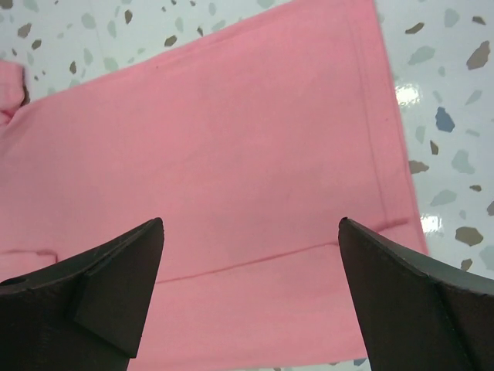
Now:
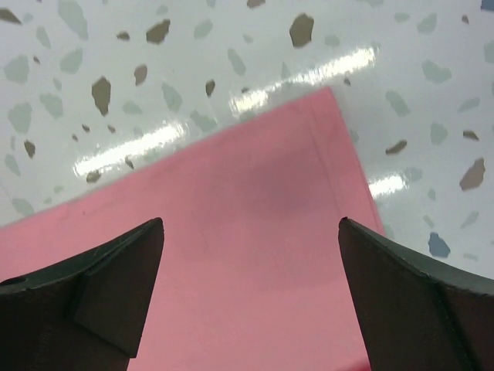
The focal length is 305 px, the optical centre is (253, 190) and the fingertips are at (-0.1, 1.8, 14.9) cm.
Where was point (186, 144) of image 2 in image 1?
[246, 17]
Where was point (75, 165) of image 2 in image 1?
[158, 31]
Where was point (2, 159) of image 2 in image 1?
[106, 24]
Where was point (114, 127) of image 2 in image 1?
[195, 2]
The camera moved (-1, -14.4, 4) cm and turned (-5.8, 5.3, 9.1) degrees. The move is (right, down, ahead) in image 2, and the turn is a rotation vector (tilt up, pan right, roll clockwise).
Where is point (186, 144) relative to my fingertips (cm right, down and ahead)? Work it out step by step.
Same point in image 1: (246, 17)
Lens distortion: small
Without the rotation = (246, 17) rotated by (5.8, -5.3, -9.1) degrees = (184, -23)
Shift in y = -23 − 144 = -167 px
Pixels from centre = -23 − 190 = -213 px
Depth = (focal length × move down − pixels from centre × move ahead) / shift = (305 × (-14.4) − (-213) × 4) / (-167) = (-4392 − (-852)) / (-167) = -3540 / (-167) = 21.2 cm
Right of the camera = (x − centre x) × depth / focal length = (186 − 253) × 21.2 / 305 = -4.7 cm
Down from the camera = (y − centre y) × depth / focal length = (144 − 190) × 21.2 / 305 = -3.2 cm
From the fingertips = (right, down, depth) − fingertips = (-4.7, -3.2, 21.2) − (-0.1, 1.8, 14.9) = (-4.6, -5.0, 6.3) cm
Is that point where the fingertips would close? no
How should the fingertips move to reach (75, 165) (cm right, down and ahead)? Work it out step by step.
Same point in image 1: (158, 31)
Lens distortion: small
Without the rotation = (158, 31) rotated by (5.8, -5.3, -9.1) degrees = (90, 4)
Shift in y = 4 − 165 = -161 px
Pixels from centre = 4 − 190 = -186 px
Depth = (focal length × move down − pixels from centre × move ahead) / shift = (305 × (-14.4) − (-186) × 4) / (-161) = (-4392 − (-744)) / (-161) = -3648 / (-161) = 22.7 cm
Right of the camera ≈ -13.4 cm
Down from the camera ≈ -1.8 cm
From the fingertips = (right, down, depth) − fingertips = (-13.4, -1.8, 22.7) − (-0.1, 1.8, 14.9) = (-13.3, -3.6, 7.8) cm
Is that point where the fingertips would close? no
